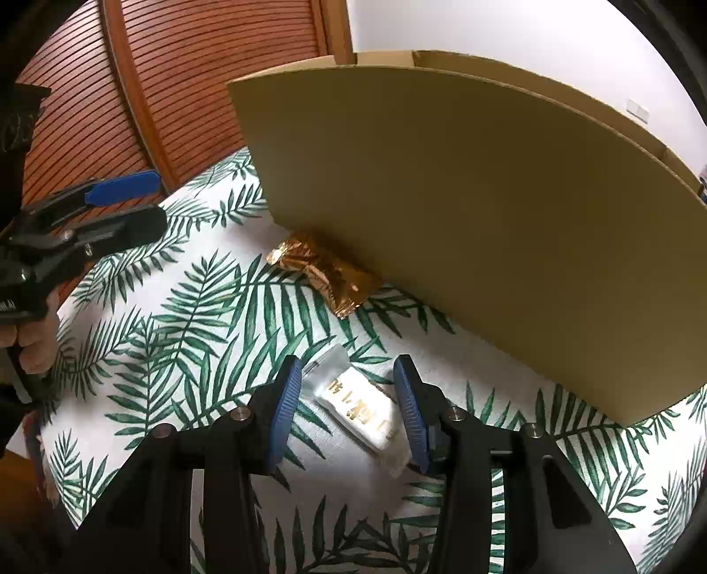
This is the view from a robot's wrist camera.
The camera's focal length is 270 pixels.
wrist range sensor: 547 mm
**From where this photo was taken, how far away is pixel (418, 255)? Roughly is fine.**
Around 13 centimetres

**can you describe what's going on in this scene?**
a gripper with blue-padded fingers is reaching toward a small whitish packet on a white cloth printed with green leaves. a shiny copper-gold packet lies next to a big brown cardboard box. another black gripper with a hand on it pokes in from the left, and there's reddish-brown slatted wood in the back.

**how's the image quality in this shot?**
it's fairly clear and decently lit, though a bit soft and dark around the edges.

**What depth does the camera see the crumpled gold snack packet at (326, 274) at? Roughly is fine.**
Around 16 centimetres

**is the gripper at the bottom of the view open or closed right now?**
it's open, with a gap between its two fingers.

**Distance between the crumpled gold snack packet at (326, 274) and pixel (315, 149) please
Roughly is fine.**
Around 7 centimetres

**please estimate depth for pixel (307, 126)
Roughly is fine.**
Around 11 centimetres

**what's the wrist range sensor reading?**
547 mm

